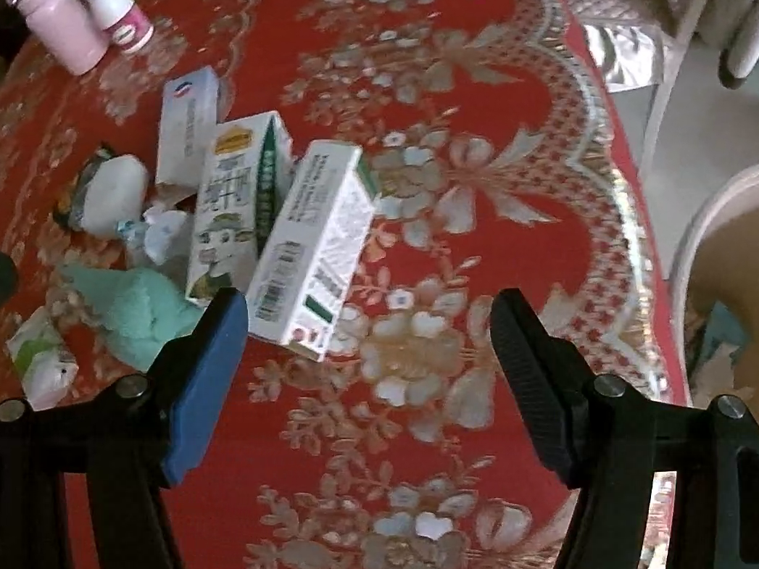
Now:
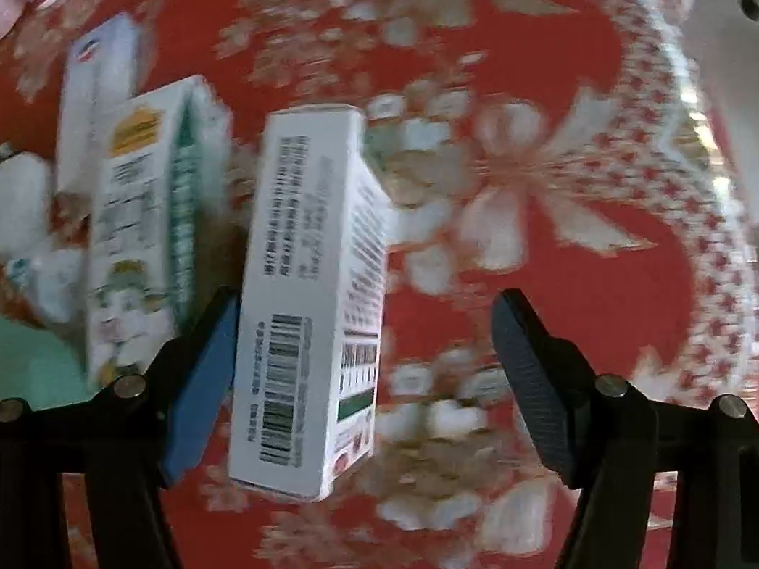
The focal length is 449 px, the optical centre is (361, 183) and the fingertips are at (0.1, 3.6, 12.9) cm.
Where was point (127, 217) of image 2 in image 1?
[228, 189]
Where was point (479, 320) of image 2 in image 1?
[444, 263]
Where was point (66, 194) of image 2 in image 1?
[164, 185]
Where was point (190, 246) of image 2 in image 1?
[268, 206]
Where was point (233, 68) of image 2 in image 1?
[294, 111]
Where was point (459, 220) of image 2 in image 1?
[435, 205]
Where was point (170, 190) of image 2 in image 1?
[259, 174]
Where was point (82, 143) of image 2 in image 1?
[180, 151]
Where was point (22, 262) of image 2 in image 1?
[130, 222]
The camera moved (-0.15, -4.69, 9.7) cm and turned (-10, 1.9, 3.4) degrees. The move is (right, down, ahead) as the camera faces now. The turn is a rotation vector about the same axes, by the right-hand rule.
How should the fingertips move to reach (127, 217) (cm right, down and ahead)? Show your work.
Match in image 1: (228, 189)
Lens distortion: large, but it has little effect on this depth
With the camera's turn undone = (228, 189) rotated by (10, -1.9, -3.4) degrees = (208, 118)
Disparity in y = 118 - 217 = -99 px
Pixels from centre = 118 - 183 = -65 px
Depth = (focal length × move down - pixels from centre × move ahead) / disparity = (449 × (-4.69) - (-65) × 9.7) / (-99) = (-2105.81 - (-630.5)) / (-99) = -1475.31 / (-99) = 14.9 cm
Right of the camera ≈ -8.6 cm
Down from the camera ≈ 1.3 cm
From the fingertips = (right, down, depth) - fingertips = (-8.6, 1.3, 14.9) - (0.1, 3.6, 12.9) = (-8.7, -2.3, 2.0) cm
Would closing now pinch that exact spot? no
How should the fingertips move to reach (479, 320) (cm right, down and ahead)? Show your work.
Match in image 1: (444, 263)
Lens distortion: small
With the camera's turn undone = (444, 263) rotated by (10, -1.9, -3.4) degrees = (430, 179)
Disparity in y = 179 - 320 = -141 px
Pixels from centre = 179 - 183 = -4 px
Depth = (focal length × move down - pixels from centre × move ahead) / disparity = (449 × (-4.69) - (-4) × 9.7) / (-141) = (-2105.81 - (-38.8)) / (-141) = -2067.01 / (-141) = 14.7 cm
Right of the camera ≈ 4.1 cm
Down from the camera ≈ 4.7 cm
From the fingertips = (right, down, depth) - fingertips = (4.1, 4.7, 14.7) - (0.1, 3.6, 12.9) = (4.0, 1.1, 1.8) cm
Would closing now pinch that exact spot? maybe
